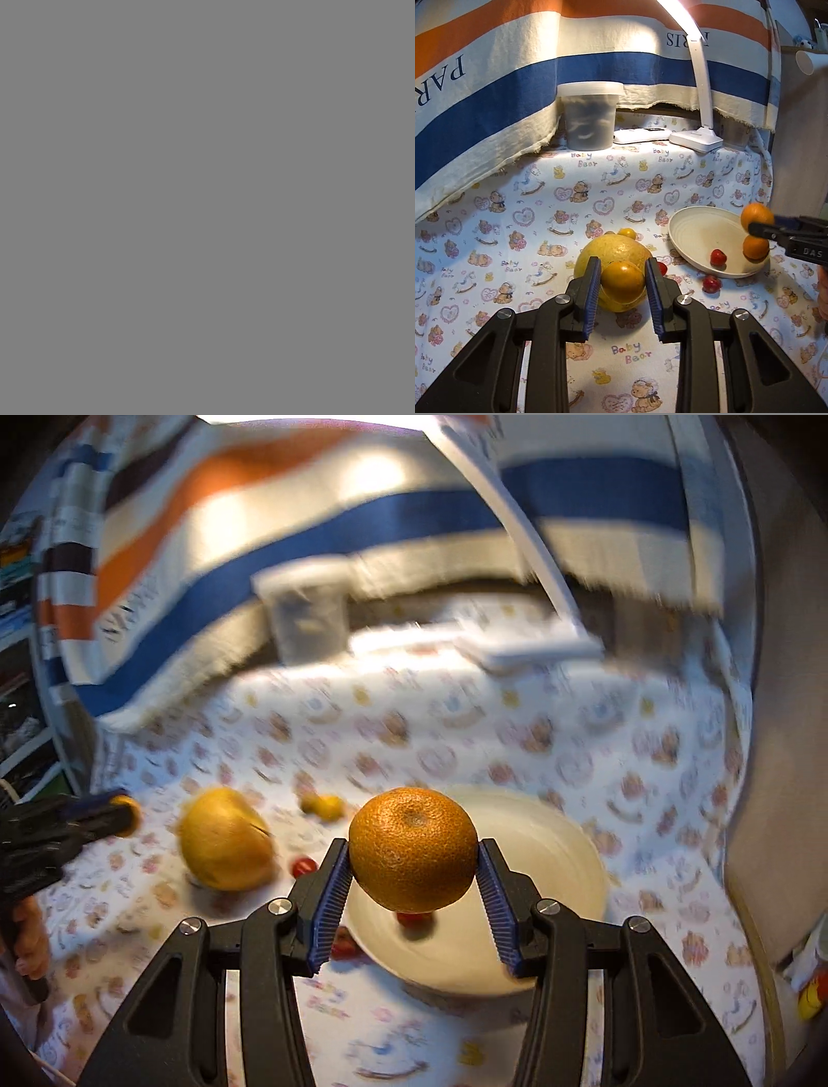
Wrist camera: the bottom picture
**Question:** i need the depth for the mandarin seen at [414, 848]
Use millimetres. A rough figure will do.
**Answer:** 100 mm

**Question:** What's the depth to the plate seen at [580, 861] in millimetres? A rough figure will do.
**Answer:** 221 mm

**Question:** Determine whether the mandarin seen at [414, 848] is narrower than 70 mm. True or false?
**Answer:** true

